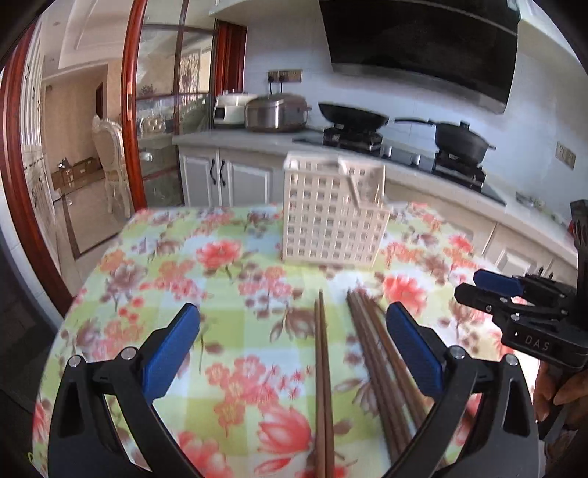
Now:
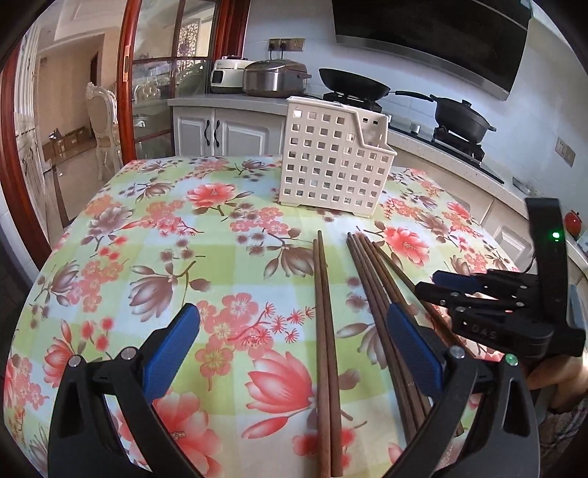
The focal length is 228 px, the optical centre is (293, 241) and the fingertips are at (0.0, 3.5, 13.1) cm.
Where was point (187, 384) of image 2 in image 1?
[207, 431]
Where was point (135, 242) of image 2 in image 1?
[151, 305]
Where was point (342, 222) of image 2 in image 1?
[343, 278]
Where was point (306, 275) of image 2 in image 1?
[308, 337]
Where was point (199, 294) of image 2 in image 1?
[214, 357]
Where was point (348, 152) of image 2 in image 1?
[345, 213]
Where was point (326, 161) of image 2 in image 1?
[324, 223]
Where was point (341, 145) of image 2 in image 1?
[338, 206]
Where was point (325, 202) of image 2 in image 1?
[326, 260]
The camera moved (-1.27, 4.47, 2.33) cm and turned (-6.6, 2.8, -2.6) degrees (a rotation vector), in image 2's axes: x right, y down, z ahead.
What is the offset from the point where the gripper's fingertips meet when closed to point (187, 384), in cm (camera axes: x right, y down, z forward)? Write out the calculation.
Match in image 1: (207, 431)
Lens distortion: too large to triangulate
Depth by eye ~ 12.6 cm
Right of the camera ~ -7.6 cm
Down from the camera ~ 10.2 cm
From the fingertips = (right, down, depth) - fingertips = (-7.6, 10.2, 12.6) - (0.0, 3.5, 13.1) = (-7.6, 6.7, -0.5) cm
Between the fingers? no
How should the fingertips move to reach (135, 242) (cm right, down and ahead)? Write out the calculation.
Match in image 1: (151, 305)
Lens distortion: too large to triangulate
Depth by eye ~ 22.3 cm
Right of the camera ~ -18.9 cm
Down from the camera ~ 0.1 cm
From the fingertips = (right, down, depth) - fingertips = (-18.9, 0.1, 22.3) - (0.0, 3.5, 13.1) = (-18.9, -3.4, 9.2) cm
Between the fingers? no
